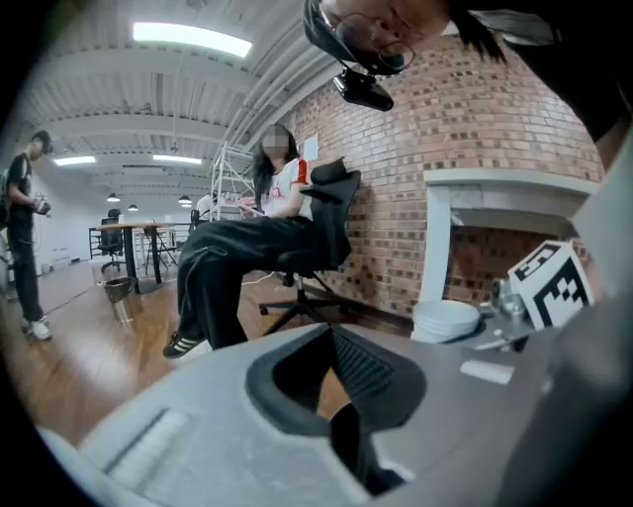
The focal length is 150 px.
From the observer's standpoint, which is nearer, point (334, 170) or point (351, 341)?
point (351, 341)

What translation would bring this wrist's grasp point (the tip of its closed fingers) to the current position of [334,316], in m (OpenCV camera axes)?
(0.091, 0.414, 0.886)

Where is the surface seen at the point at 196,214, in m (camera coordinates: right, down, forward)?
(-2.397, -0.689, 2.345)

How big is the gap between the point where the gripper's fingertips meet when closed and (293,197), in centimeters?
64.7

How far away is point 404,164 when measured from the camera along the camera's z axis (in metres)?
0.767

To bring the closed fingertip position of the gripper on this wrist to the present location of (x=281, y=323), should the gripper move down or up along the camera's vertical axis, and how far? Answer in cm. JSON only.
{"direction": "down", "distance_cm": 34.0}

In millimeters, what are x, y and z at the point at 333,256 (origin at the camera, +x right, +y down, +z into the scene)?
(64, 33, 719)

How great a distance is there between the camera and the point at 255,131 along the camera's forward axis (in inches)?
89.11

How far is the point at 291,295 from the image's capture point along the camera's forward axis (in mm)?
1310

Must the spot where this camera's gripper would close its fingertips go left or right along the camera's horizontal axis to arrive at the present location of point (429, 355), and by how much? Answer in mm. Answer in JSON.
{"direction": "right", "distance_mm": 46}

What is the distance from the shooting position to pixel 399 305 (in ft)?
2.784

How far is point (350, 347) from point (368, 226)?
97.0cm

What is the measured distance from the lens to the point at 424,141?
65.5 centimetres

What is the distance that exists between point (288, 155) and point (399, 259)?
35.00 inches

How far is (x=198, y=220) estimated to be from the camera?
7.752 feet

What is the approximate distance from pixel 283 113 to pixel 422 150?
195.2cm

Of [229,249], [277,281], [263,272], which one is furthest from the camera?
[263,272]

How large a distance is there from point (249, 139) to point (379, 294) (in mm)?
3696

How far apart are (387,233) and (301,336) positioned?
92.1 cm

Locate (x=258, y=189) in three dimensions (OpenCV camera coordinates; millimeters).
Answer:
(-340, -332, 750)

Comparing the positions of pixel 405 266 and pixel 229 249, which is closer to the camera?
pixel 229 249

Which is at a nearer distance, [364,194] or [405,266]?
[405,266]

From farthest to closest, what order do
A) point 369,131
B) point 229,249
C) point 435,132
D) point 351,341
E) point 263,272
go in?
1. point 263,272
2. point 369,131
3. point 435,132
4. point 229,249
5. point 351,341

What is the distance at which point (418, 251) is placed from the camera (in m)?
0.762

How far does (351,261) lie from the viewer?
1083mm

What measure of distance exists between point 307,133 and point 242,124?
1549 millimetres

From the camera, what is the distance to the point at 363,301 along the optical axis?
1.028 metres
